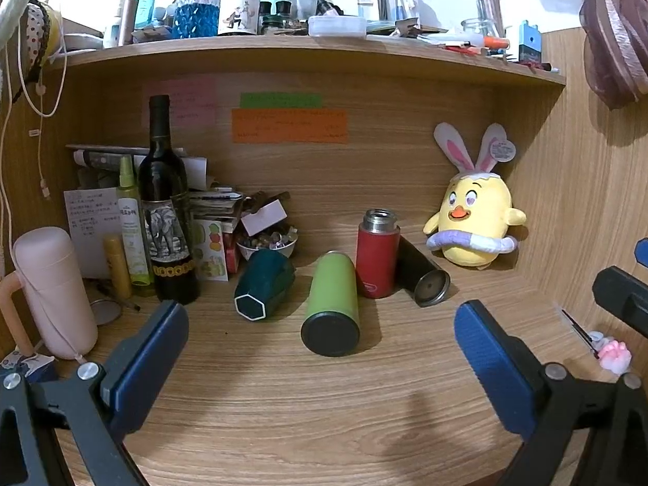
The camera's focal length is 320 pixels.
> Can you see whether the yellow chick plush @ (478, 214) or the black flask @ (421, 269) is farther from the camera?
the yellow chick plush
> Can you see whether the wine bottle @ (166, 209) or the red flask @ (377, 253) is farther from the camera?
the red flask
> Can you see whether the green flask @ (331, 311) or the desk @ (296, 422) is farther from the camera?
the green flask
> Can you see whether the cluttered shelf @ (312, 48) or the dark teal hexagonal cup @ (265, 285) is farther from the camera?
the dark teal hexagonal cup
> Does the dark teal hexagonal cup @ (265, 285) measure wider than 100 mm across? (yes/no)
no
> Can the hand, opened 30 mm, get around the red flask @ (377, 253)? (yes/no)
no
